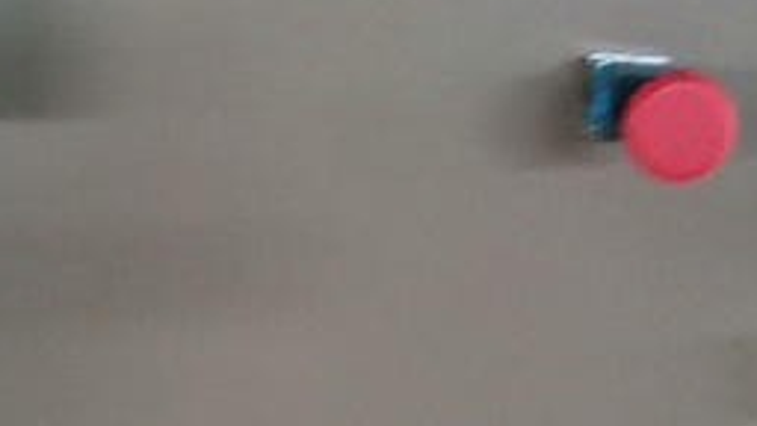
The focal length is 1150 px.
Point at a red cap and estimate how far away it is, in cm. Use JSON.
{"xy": [678, 122], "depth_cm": 38.8}
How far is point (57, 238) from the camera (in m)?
0.47
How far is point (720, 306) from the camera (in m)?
0.48
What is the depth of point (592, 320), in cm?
47.9
